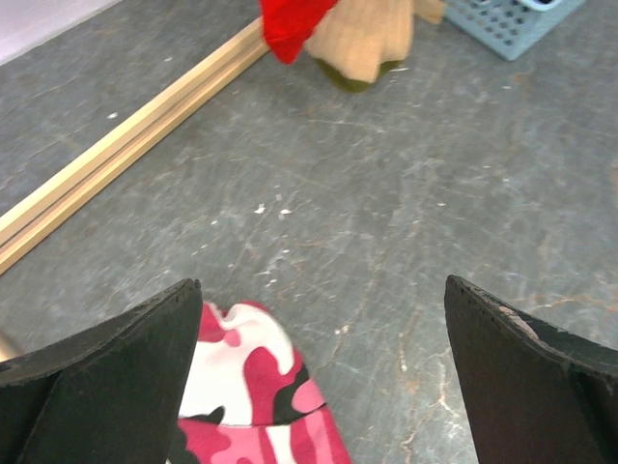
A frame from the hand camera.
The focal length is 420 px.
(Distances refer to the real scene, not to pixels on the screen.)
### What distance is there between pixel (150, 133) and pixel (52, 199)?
I get 11.3 cm.

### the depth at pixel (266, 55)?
The depth is 50.5 cm.

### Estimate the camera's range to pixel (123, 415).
Approximately 9.3 cm.

